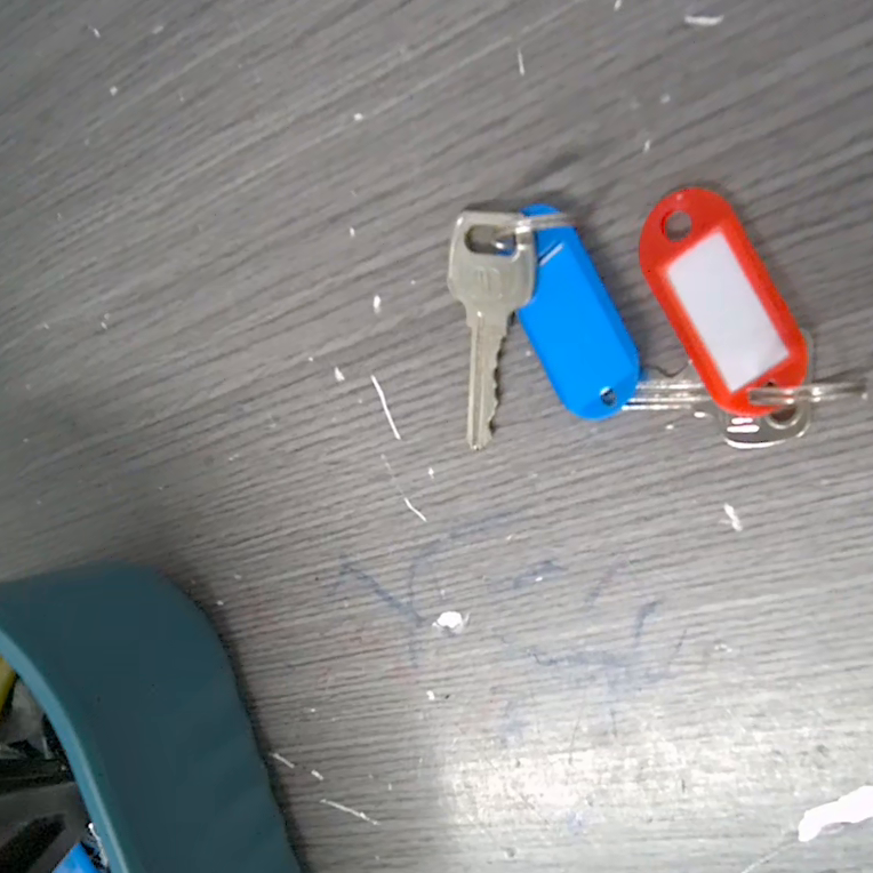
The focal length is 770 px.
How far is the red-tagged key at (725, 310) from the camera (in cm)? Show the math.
Actual span ≈ 4.5 cm
Edge pixels: (664, 199), (768, 386)
Apparent span = √((768 - 664)² + (386 - 199)²) = 214 px
Depth = focal length · actual span / apparent span = 770 · 4.5 / 214 = 16.2 cm
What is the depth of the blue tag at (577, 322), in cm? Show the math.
Actual span ≈ 2.1 cm
Edge pixels: (532, 345), (614, 304)
Apparent span = √((614 - 532)² + (345 - 304)²) = 92 px
Depth = focal length · actual span / apparent span = 770 · 2.1 / 92 = 17.6 cm
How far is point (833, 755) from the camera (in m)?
0.184
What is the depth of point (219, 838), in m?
0.214
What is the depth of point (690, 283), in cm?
16.8
